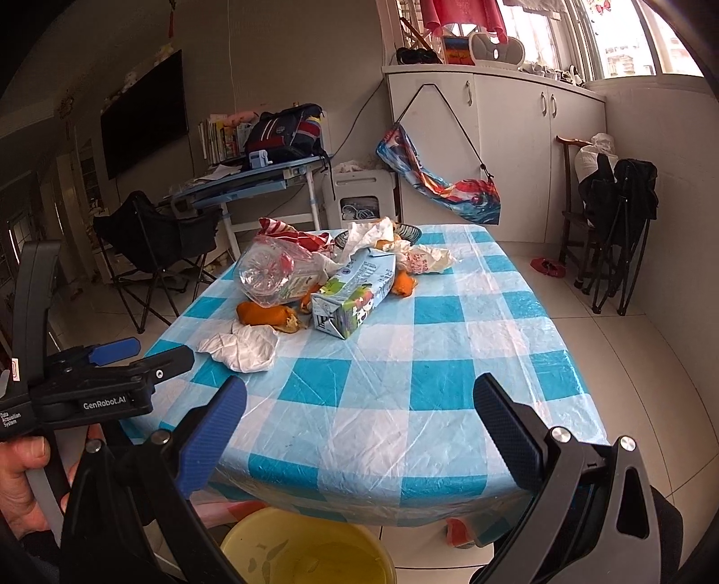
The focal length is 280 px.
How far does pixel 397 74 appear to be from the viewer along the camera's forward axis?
0.936 meters

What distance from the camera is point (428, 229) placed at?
1.734 feet

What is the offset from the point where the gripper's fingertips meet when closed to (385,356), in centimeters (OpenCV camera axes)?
(2.3, 1.4, 12.3)

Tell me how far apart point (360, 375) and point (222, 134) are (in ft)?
5.516

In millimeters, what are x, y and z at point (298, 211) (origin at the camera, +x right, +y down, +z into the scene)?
(-363, -537, 1566)

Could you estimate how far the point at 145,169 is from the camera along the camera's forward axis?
1.569m

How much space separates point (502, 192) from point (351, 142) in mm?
847

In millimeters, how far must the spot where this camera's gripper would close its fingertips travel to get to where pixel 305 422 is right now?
97

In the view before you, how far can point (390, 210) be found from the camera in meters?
1.316

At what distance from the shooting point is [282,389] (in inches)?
9.00

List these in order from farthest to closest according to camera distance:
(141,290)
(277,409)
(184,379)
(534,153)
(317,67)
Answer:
(141,290)
(317,67)
(534,153)
(184,379)
(277,409)

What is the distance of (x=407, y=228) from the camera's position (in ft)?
1.666

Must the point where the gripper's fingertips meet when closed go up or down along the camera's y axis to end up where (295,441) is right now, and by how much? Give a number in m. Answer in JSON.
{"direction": "down", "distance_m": 0.066}

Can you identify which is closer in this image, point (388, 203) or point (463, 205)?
point (463, 205)

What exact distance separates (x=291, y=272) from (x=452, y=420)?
0.607 ft

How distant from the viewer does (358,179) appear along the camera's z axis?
1.252 metres

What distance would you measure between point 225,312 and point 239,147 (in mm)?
1440

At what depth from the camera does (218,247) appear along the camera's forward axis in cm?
155.1

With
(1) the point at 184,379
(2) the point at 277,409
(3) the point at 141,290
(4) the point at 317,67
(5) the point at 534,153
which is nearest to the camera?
(2) the point at 277,409

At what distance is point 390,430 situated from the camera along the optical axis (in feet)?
0.595

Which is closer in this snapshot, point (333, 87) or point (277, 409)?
point (277, 409)

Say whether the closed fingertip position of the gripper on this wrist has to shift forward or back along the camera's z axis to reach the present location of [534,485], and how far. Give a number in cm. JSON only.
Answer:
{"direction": "back", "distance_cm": 7.5}

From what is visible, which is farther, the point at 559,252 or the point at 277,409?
the point at 559,252

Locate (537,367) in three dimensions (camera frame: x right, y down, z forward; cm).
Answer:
(15.6, 5.7, 20.1)

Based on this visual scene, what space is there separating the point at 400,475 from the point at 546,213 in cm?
149.1

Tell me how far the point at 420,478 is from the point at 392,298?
22.5 cm

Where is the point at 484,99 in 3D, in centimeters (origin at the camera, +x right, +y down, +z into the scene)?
(57.8, -93.5, 92.2)
